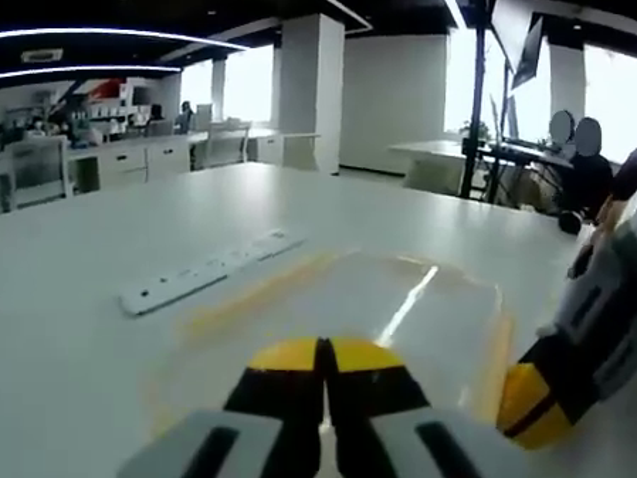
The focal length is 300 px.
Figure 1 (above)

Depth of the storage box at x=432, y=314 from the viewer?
~0.29m.
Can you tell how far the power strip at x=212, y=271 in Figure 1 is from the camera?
~0.35m.
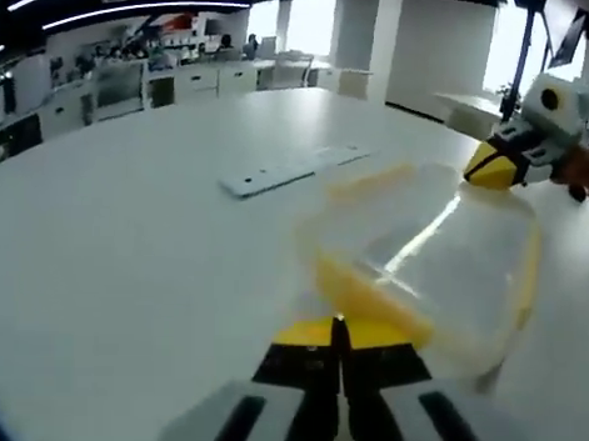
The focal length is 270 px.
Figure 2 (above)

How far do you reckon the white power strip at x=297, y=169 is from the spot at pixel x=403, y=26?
~5.64m.
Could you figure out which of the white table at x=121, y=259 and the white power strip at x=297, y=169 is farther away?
The white power strip.
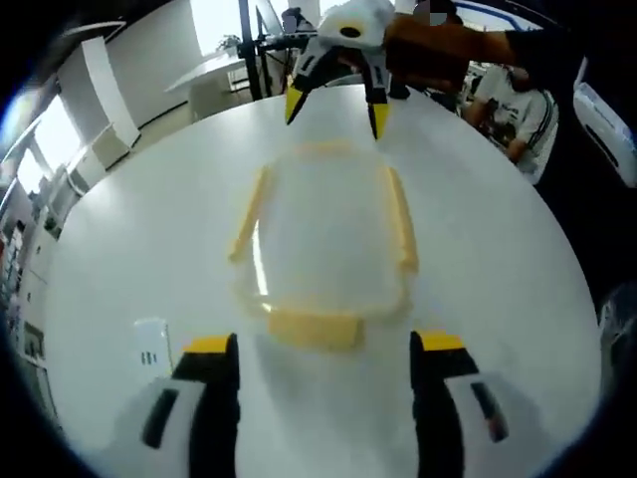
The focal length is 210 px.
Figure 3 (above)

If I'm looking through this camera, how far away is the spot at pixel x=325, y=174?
~0.24m.
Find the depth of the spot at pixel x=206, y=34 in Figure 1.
~4.61m.
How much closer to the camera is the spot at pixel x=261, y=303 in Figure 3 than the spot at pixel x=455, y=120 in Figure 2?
1.78m.
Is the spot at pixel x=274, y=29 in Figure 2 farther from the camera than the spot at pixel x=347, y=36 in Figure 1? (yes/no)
Yes.
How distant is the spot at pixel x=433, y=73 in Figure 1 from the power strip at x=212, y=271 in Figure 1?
~5.21m.
